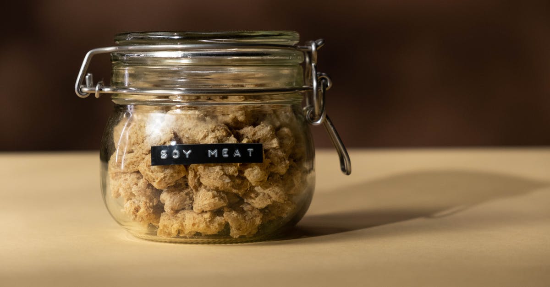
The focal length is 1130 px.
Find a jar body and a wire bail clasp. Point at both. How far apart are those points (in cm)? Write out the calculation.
Jar body: pixel (208, 183), depth ~ 50.1 cm
Wire bail clasp: pixel (319, 103), depth ~ 55.3 cm
Gap across the image ~ 6.4 cm
Depth gap = 55.3 - 50.1 = 5.2 cm
Distance = sqrt(gap across the image**2 + depth gap**2) = sqrt(6.4**2 + 5.2**2) = 8.2 cm
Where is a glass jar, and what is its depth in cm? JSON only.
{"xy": [209, 134], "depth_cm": 50.5}
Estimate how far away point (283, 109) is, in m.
0.532
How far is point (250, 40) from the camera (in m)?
0.518
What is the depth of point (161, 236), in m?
0.520
